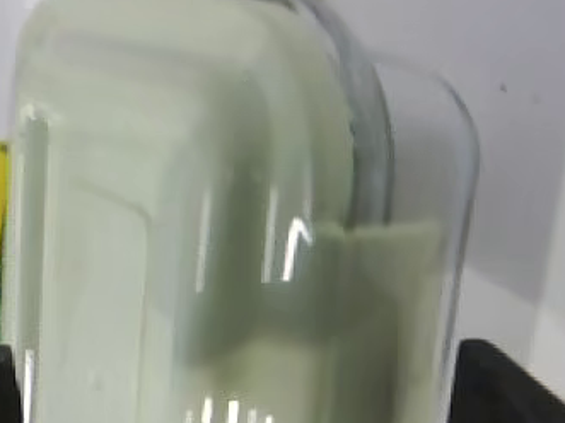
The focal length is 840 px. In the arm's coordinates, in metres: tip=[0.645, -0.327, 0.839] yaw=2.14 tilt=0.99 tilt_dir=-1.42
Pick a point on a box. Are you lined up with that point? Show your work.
Box: pixel (200, 272)
Where the gripper would land if lowered straight down: (229, 398)
Offset right in the image ≈ -0.001 m
Offset up in the image ≈ 0.019 m
Image right, in the arm's axes = (cos(yaw), sin(yaw)) = (cos(2.14), sin(2.14)) = (-0.539, 0.842)
Image up, in the arm's axes = (-sin(yaw), cos(yaw)) = (-0.842, -0.539)
Move = offset right × image right + offset up × image up = -0.001 × (-0.539, 0.842) + 0.019 × (-0.842, -0.539) = (-0.015, -0.011) m
New position = tip + move = (0.645, -0.327) + (-0.015, -0.011) = (0.630, -0.338) m
Length of the move = √((-0.015)² + (-0.011)²) = 0.019 m
Lined up (within 0.02 m)? 0.019 < 0.02, so yes
